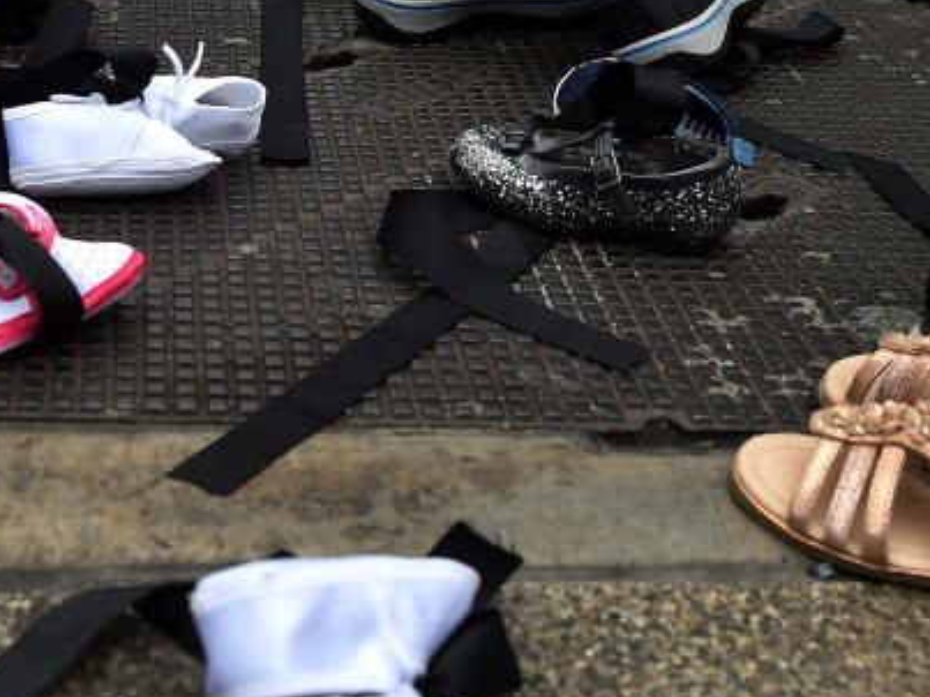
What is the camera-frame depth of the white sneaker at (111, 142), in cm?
194.7
